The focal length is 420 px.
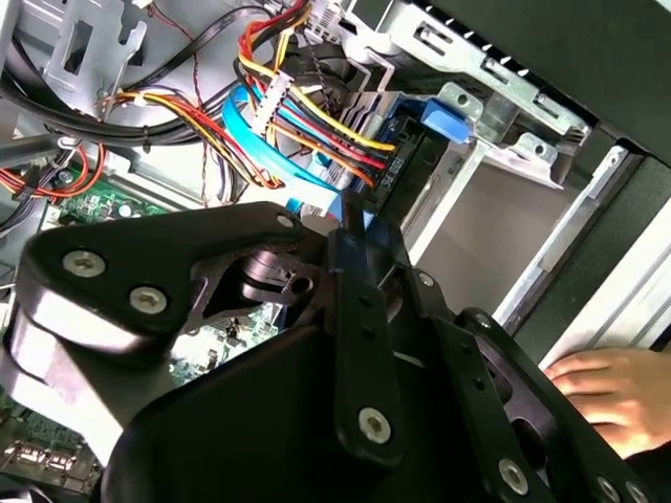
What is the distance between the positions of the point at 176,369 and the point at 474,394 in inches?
11.99

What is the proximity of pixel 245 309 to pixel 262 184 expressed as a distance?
13.9cm

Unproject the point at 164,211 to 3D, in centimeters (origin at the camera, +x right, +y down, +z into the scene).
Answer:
(-11.8, -2.7, 28.8)

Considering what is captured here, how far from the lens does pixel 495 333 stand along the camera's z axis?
0.120 metres

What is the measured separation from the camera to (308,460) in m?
0.064

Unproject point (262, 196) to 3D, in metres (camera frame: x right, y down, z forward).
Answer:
(-0.052, -0.039, 0.301)

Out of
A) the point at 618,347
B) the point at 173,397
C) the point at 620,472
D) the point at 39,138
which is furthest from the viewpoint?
the point at 618,347

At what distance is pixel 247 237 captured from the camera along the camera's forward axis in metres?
0.098

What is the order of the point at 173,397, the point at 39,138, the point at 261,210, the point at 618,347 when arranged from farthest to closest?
the point at 618,347, the point at 39,138, the point at 261,210, the point at 173,397

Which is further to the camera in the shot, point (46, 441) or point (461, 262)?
point (46, 441)

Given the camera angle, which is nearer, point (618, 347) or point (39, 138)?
point (39, 138)

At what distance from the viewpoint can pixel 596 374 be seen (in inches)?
14.38

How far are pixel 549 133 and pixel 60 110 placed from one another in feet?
0.712

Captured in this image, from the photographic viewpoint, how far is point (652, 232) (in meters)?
0.353

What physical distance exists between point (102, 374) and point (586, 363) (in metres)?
0.421

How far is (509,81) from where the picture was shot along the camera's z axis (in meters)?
0.134

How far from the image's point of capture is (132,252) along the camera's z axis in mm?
78

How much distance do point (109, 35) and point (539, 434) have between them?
25.3 centimetres

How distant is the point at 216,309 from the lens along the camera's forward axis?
11.1 centimetres

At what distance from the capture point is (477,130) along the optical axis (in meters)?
0.153

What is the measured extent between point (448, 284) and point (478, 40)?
15.6 cm

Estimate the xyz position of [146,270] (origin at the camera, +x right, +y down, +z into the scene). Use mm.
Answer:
(-34, 4, 75)

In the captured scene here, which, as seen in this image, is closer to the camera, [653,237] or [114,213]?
[114,213]
